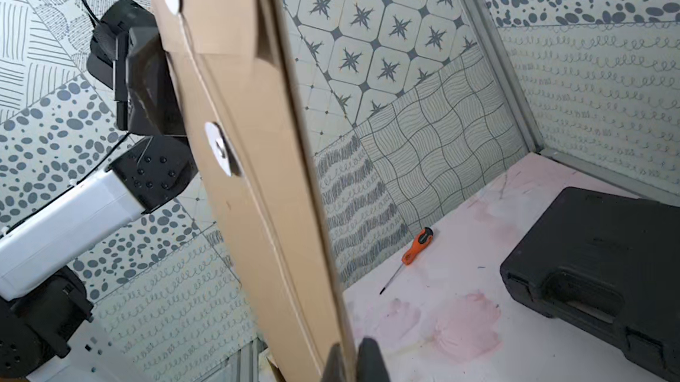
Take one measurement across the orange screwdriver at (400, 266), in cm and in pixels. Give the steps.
Real size: about 15.4 cm
Edge pixels: (379, 292), (431, 229)
Apparent size = sqrt((431 - 379)^2 + (292 - 229)^2) = 82 px
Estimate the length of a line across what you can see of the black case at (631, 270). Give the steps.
Real size: about 18.4 cm
Edge pixels: (597, 336), (666, 205)
Apparent size = sqrt((666 - 597)^2 + (336 - 205)^2) = 148 px
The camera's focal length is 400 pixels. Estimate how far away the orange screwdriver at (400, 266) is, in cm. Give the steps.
Distance = focal length * real size / apparent size = 400 * 15.4 / 82 = 75.1 cm
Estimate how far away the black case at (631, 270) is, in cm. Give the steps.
Distance = focal length * real size / apparent size = 400 * 18.4 / 148 = 49.7 cm
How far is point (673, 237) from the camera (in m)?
0.471
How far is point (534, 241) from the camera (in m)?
0.580
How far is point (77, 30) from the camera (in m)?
0.657
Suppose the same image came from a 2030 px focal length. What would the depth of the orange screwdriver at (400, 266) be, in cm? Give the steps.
Distance = focal length * real size / apparent size = 2030 * 15.4 / 82 = 381.2 cm
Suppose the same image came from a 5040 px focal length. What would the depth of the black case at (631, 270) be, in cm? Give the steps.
Distance = focal length * real size / apparent size = 5040 * 18.4 / 148 = 626.6 cm
